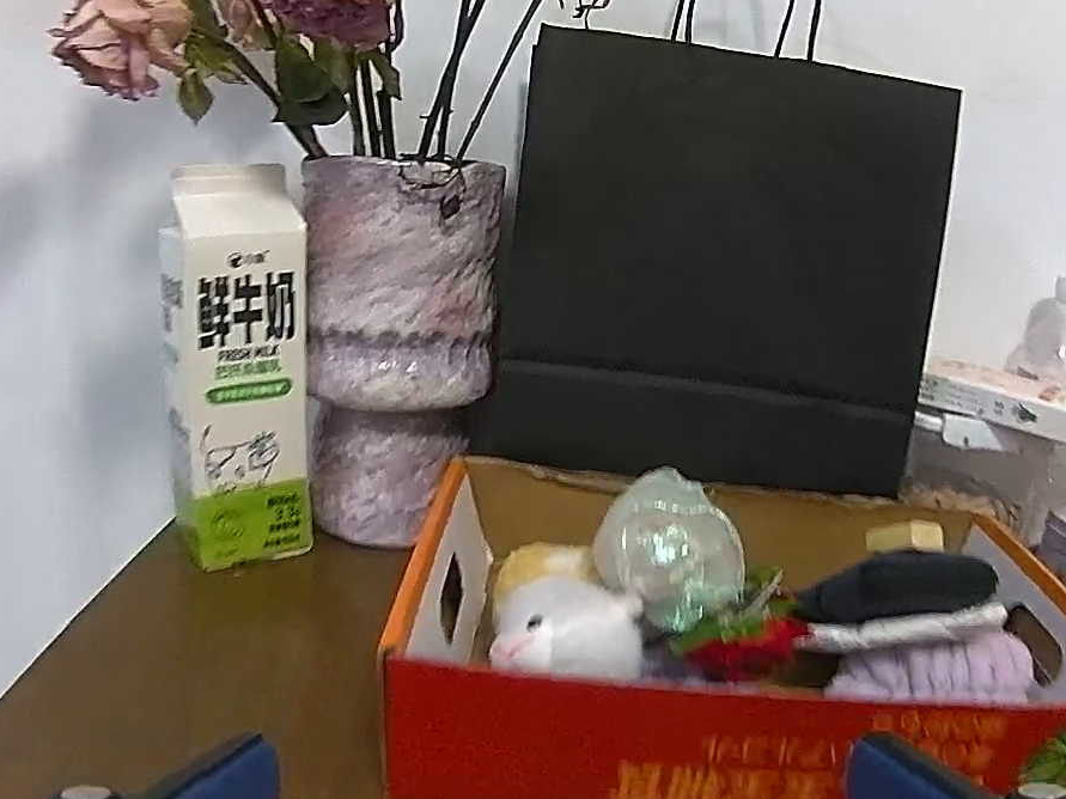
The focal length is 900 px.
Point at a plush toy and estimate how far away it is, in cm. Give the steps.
Position in the image: (568, 627)
Opposite edges: (493, 619), (640, 631)
Apparent size = √((640 - 493)² + (631 - 619)²) = 147 px
Physical size ≈ 6.3 cm
Distance from the camera = focal length × physical size / apparent size = 900 × 6.3 / 147 = 38.6 cm
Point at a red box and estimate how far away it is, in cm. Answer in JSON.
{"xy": [760, 764], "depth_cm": 32.0}
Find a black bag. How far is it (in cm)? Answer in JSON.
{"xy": [724, 286], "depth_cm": 49.8}
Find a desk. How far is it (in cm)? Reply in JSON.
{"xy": [233, 681], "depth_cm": 40.4}
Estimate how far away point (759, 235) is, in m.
0.48
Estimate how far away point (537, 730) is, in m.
0.31
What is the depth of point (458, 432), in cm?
54.9
